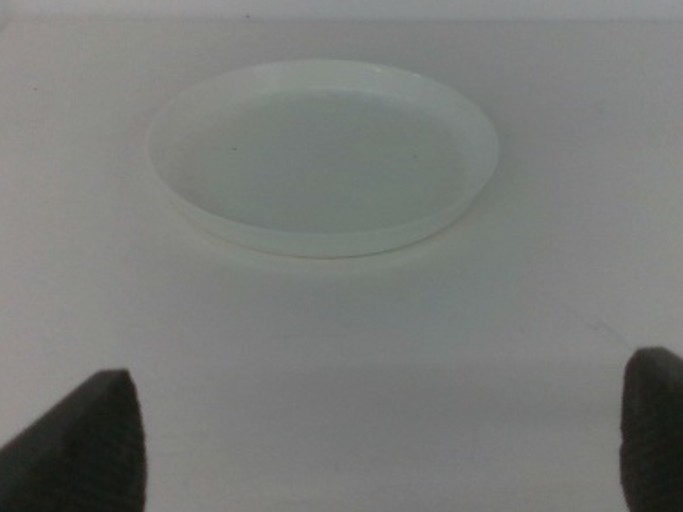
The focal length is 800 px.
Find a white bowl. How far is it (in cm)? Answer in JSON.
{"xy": [322, 158], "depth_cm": 43.5}
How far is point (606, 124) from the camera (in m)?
0.481
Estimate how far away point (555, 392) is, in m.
0.305
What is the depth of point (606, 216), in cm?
40.2
